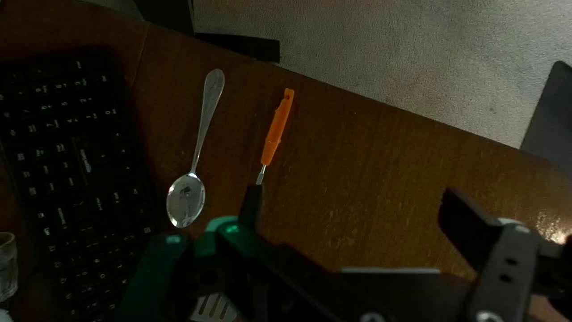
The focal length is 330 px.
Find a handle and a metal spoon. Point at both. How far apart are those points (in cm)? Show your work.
Handle: pixel (280, 116), depth ~ 42.1 cm
Metal spoon: pixel (185, 196), depth ~ 40.7 cm
Difference in the image plane ~ 15.5 cm
Depth difference = 42.1 - 40.7 = 1.4 cm
Straight-line distance = sqrt(difference in the image plane**2 + depth difference**2) = sqrt(15.5**2 + 1.4**2) = 15.6 cm
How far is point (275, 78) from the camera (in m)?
0.429
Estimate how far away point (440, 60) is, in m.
1.329
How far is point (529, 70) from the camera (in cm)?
142.0
